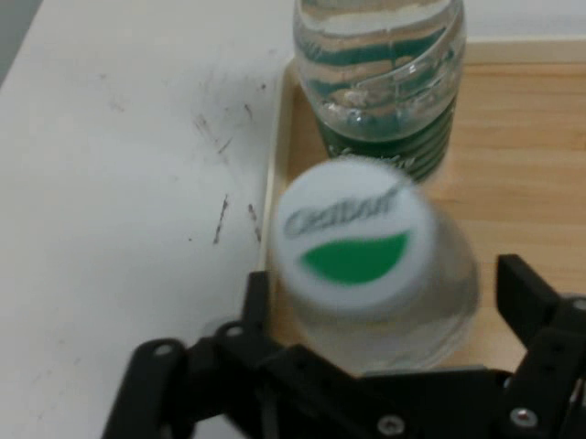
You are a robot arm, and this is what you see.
I'm trying to figure out how much farther back point 48,80 is than the tray near 530,155. Any idea (mm)? Answer in a sentence. The depth of point 48,80 exceeds that of the tray near 530,155 by 70 millimeters.
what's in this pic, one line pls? A wrist-camera view of a black gripper around a white-capped clear container, with a clear bottle and a wood-look tray on a scuffed white surface.
What's the depth to the table near 118,184 (mm)? Answer in a sentence. The distance from the camera to the table near 118,184 is 336 millimeters.
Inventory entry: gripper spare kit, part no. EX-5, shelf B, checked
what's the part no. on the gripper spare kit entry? EX-5
From the camera's point of view, is point 500,57 more than 230 millimeters away? Yes or no? yes
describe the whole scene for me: A black gripper is positioned around a clear container with a white lid that has a green leaf shape and blurry dark lettering on it. Behind it is a clear plastic bottle with a green label, by a wood-look tray with a pale rim. The surface to the left is white with some dark scuff marks.
Camera-to-point 215,249 range (mm)? Tell me briefly. Point 215,249 is at a depth of 314 millimeters.
